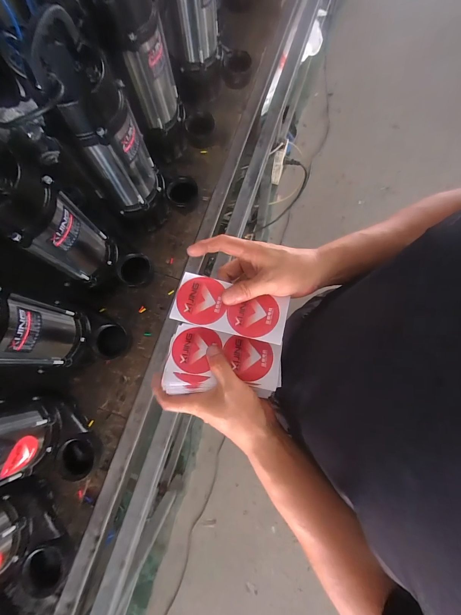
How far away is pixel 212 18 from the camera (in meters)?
0.646

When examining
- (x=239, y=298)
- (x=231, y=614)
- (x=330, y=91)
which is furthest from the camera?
(x=330, y=91)

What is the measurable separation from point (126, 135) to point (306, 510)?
59.4 cm

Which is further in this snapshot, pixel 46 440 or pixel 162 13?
pixel 162 13

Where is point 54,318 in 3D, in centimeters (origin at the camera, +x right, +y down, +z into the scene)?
(-32.7, 2.1, 51.0)

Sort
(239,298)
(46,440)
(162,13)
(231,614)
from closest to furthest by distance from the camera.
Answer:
(239,298) < (46,440) < (162,13) < (231,614)

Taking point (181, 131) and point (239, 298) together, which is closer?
point (239, 298)

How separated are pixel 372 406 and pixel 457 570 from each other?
0.092m

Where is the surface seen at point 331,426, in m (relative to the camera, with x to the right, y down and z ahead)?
(0.092, 0.107, 0.248)

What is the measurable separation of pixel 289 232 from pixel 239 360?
137.2 cm

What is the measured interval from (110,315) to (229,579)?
141.0cm

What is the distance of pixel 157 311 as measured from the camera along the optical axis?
0.657m

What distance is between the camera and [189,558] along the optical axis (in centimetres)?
127.3

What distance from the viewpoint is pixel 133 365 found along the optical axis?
2.064 ft

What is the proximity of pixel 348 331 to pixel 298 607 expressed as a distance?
164.6 centimetres

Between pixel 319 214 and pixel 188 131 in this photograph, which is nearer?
pixel 188 131

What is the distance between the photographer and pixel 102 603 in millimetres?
543

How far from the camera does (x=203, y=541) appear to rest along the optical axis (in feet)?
4.239

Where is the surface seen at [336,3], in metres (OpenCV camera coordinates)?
(0.702, -2.011, 1.819)

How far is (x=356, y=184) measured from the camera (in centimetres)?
167.3

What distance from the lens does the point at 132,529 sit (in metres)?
0.578

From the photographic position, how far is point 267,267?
34.4cm

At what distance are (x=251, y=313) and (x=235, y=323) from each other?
0.025 meters
